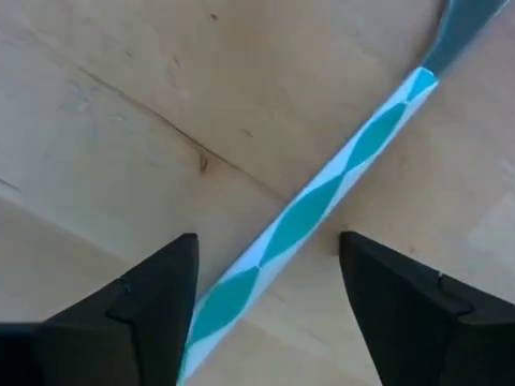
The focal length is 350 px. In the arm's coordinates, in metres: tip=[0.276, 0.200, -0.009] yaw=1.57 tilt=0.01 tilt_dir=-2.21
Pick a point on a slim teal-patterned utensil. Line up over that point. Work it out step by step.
Slim teal-patterned utensil: pixel (221, 307)
Going straight down, the gripper lands at: (276, 250)
Error right in the picture ~ -0.017 m
Error up in the picture ~ -0.018 m
Picture right, in the arm's axes = (cos(yaw), sin(yaw)) = (cos(1.57), sin(1.57)) = (0.001, 1.000)
Picture up, in the arm's axes = (-sin(yaw), cos(yaw)) = (-1.000, 0.001)
Move = error right * picture right + error up * picture up = -0.017 * (0.001, 1.000) + (-0.018) * (-1.000, 0.001) = (0.018, -0.017) m
New position = tip + move = (0.276, 0.200) + (0.018, -0.017) = (0.294, 0.183) m
Length of the move = sqrt(0.018**2 + (-0.017)**2) = 0.025 m
Already lined up (within 0.02 m)? 0.025 >= 0.02, so no
